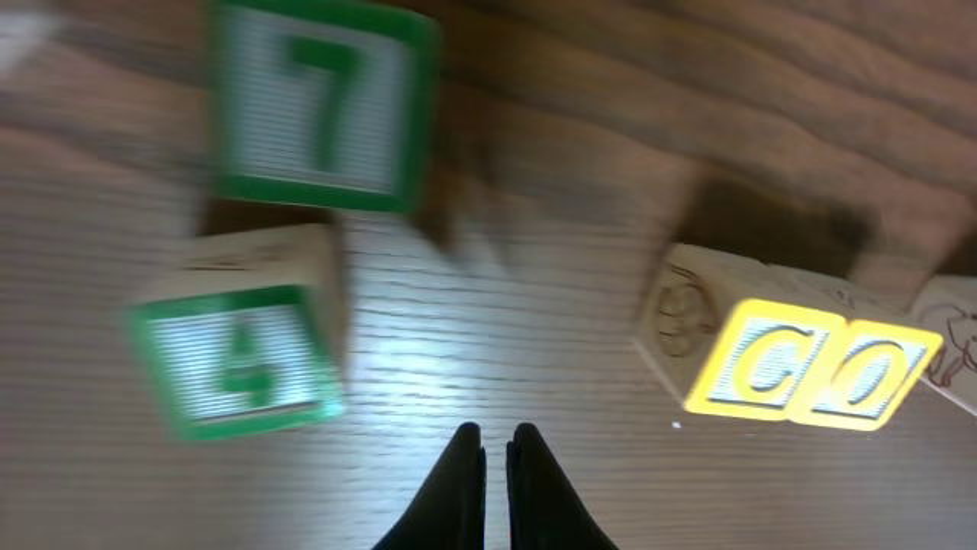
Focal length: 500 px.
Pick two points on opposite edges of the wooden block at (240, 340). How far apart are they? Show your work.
Real span ≈ 4.1 cm
Opposite edges: (226, 234), (252, 432)
Apparent span = √((252 - 226)² + (432 - 234)²) = 200 px
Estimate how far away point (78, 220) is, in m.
0.101
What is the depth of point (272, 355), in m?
0.088
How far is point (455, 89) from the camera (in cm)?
10.3
